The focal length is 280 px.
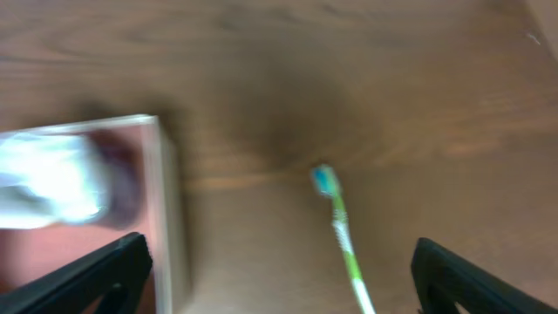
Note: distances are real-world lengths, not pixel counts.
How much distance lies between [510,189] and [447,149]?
101 mm

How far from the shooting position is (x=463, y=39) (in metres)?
0.470

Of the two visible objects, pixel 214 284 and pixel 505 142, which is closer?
pixel 214 284

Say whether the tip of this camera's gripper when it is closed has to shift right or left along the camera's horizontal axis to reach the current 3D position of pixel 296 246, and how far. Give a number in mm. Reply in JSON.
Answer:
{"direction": "right", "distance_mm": 24}

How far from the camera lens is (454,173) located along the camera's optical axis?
0.392 meters

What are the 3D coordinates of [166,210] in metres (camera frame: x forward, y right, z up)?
(0.274, -0.107, -0.053)

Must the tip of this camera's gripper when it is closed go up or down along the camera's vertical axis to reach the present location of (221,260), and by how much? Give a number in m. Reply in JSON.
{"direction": "down", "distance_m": 0.086}

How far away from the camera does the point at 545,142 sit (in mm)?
424

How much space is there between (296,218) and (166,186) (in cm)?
15.7

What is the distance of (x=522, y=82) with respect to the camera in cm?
45.5

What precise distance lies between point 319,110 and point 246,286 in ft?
0.809

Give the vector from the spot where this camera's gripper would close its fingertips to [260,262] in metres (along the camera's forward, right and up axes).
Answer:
(0.235, -0.019, -0.090)

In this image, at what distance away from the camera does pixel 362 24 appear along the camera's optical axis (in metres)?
0.457

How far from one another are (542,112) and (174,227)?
1.851 ft

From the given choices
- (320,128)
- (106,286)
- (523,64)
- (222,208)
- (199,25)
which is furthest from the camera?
(523,64)

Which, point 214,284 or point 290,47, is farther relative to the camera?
point 290,47

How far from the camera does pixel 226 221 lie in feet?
1.118

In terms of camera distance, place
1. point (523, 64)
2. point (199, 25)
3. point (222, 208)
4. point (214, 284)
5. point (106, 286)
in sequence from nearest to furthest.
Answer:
point (106, 286)
point (214, 284)
point (222, 208)
point (199, 25)
point (523, 64)

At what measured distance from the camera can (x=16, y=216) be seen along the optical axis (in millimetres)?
247

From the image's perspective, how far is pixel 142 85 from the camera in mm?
385

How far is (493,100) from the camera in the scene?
43.7 centimetres

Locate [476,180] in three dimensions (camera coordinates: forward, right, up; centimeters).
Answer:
(39.2, 27.9, -3.5)

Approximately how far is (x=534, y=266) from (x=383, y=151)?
239mm

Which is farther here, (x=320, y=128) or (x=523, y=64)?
(x=523, y=64)

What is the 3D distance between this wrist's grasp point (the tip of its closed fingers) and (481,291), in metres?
0.056

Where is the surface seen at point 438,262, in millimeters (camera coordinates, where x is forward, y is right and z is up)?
(78, 45, -30)

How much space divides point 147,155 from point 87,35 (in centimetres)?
20.9
